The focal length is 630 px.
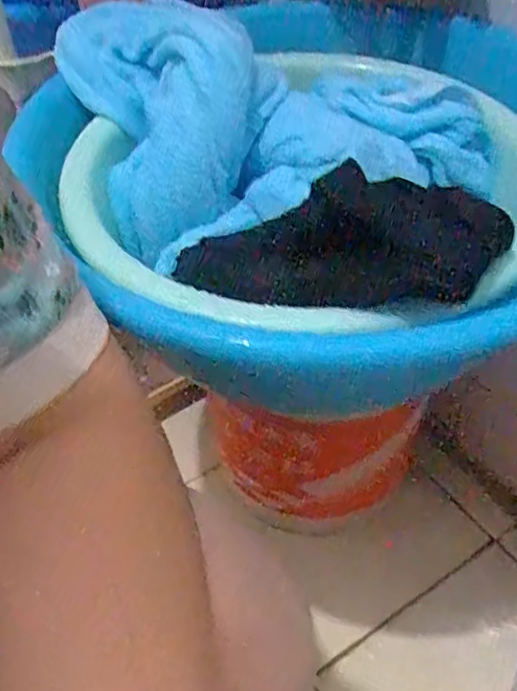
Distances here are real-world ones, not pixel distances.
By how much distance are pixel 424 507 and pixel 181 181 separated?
0.488 meters

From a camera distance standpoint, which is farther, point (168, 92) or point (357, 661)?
point (357, 661)

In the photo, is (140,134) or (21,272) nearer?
(21,272)

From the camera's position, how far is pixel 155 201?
1.782 ft

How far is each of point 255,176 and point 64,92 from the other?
0.622ft

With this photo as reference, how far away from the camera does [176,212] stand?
0.538 meters

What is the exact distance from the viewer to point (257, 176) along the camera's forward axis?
0.496 meters

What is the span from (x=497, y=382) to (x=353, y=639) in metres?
0.344

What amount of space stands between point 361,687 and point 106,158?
605 millimetres

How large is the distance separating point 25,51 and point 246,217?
24.3 centimetres

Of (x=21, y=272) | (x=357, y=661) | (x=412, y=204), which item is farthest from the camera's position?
(x=357, y=661)

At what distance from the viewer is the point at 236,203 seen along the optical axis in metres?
0.511

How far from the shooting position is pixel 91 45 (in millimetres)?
519

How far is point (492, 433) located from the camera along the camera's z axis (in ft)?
2.187

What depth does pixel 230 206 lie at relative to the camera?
1.689ft

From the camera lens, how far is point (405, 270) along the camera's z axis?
466mm

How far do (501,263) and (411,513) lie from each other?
0.449 m

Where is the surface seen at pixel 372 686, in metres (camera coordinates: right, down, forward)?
(0.125, 0.374, 0.682)

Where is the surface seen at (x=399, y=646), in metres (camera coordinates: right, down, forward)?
(0.158, 0.338, 0.698)

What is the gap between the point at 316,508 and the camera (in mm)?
793

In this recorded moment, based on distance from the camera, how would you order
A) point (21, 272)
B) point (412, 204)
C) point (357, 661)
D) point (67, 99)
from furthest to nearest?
point (357, 661) → point (67, 99) → point (412, 204) → point (21, 272)

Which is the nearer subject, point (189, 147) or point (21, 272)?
point (21, 272)

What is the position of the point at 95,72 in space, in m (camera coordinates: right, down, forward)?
(-0.134, -0.224, 0.525)
